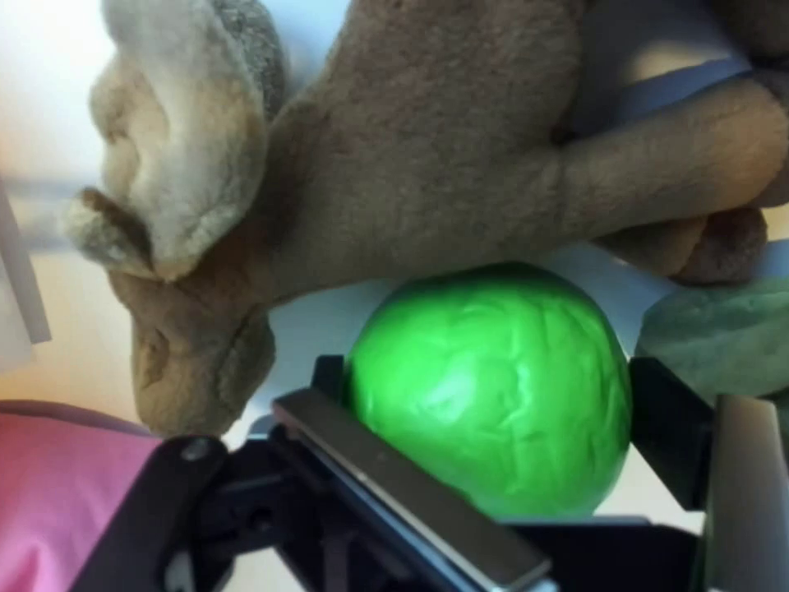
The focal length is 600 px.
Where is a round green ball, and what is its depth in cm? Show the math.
Location: (491, 387)
Edge pixels: (389, 299), (622, 465)
Span in pixels = sqrt((622 - 389)^2 + (465 - 299)^2) = 286 px
True span: about 6.4 cm
Depth = focal length * true span / span in pixels = 600 * 6.4 / 286 = 13.4 cm
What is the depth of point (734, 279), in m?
0.16
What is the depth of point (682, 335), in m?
0.17
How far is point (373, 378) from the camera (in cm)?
13.5
